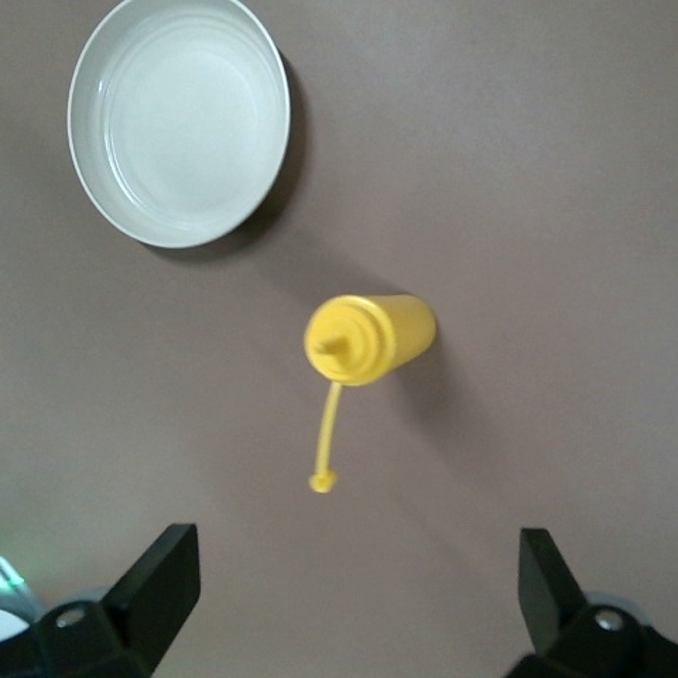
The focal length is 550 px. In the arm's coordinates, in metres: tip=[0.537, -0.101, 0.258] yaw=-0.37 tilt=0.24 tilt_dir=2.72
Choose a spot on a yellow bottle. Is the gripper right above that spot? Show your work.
Yellow bottle: at (360, 338)
Where the gripper would land: (462, 385)
Error right in the picture ≈ -0.034 m
Error up in the picture ≈ 0.050 m
Picture right, in the arm's axes = (cos(yaw), sin(yaw)) = (cos(-0.37), sin(-0.37)) = (0.932, -0.362)
Picture up, in the arm's axes = (-sin(yaw), cos(yaw)) = (0.362, 0.932)
Move = error right * picture right + error up * picture up = -0.034 * (0.932, -0.362) + 0.050 * (0.362, 0.932) = (-0.014, 0.059) m
New position = tip + move = (0.537, -0.101) + (-0.014, 0.059) = (0.523, -0.042) m
Distance to move = sqrt((-0.014)^2 + 0.059^2) = 0.061 m
Lined up (within 0.02 m)? 0.061 >= 0.02, so no
